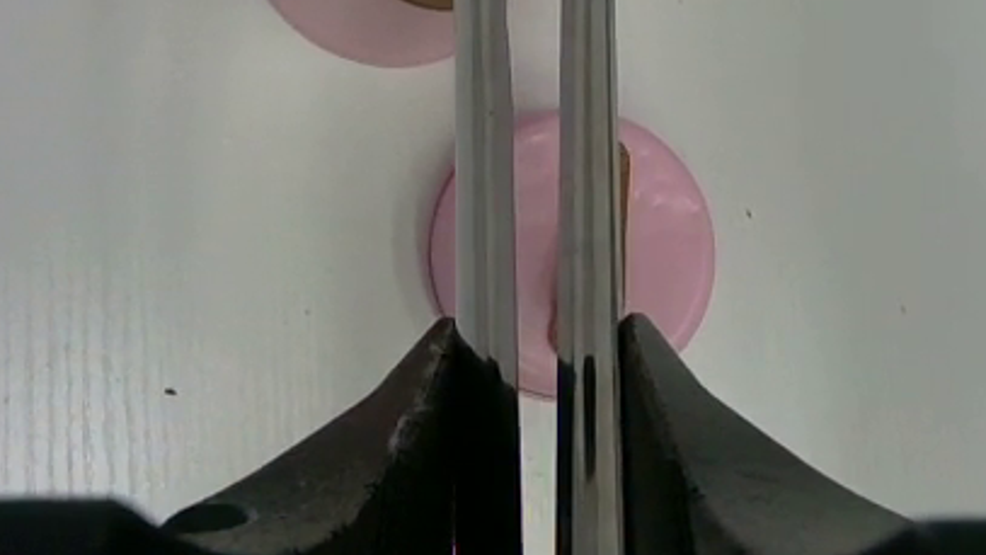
The forward offset of the pink disc lid @ column 669, row 238 from the gripper's fingertips along the approach axis is 13.8 cm.
Measured against the claw, the pink disc lid @ column 669, row 238 lies right.
